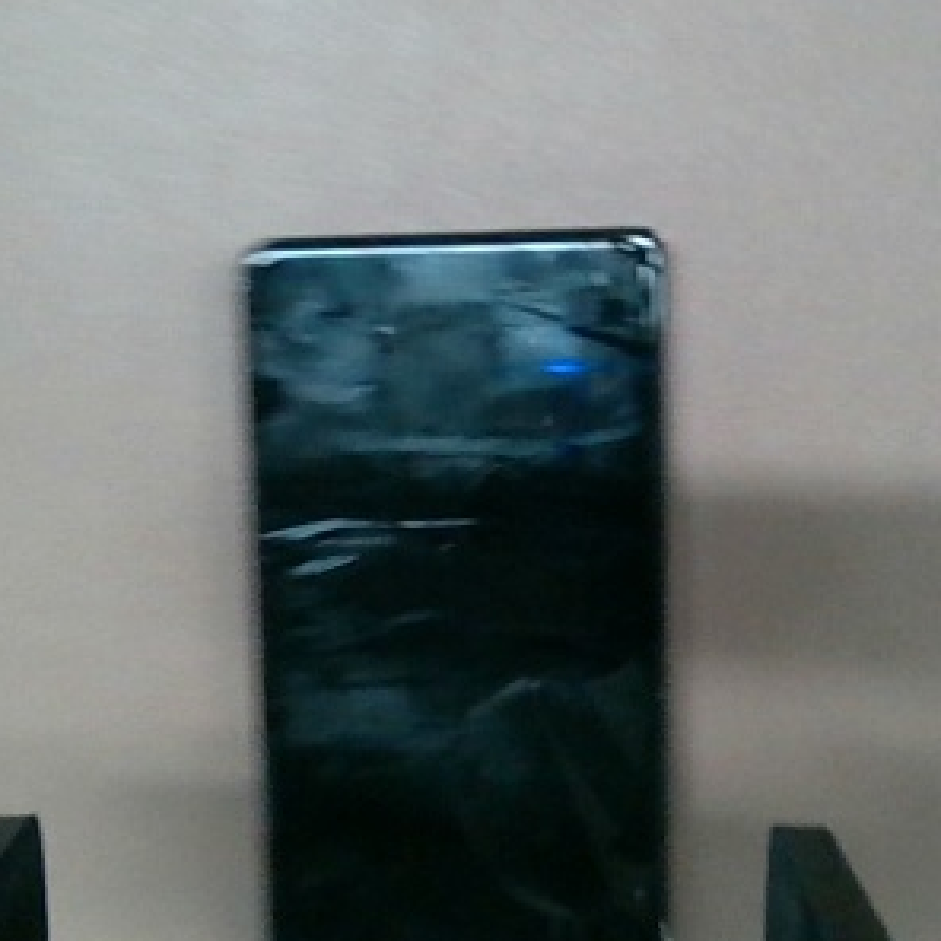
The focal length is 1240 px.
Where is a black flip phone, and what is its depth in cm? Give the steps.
Location: (459, 386)
Edges: (265, 678), (662, 675)
Span in the image = √((662 - 265)² + (678 - 675)²) = 397 px
Real span ≈ 7.0 cm
Depth = focal length · real span / span in the image = 1240 · 7.0 / 397 = 21.9 cm
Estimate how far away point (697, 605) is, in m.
0.220
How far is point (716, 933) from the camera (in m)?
0.226
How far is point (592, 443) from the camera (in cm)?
20.9
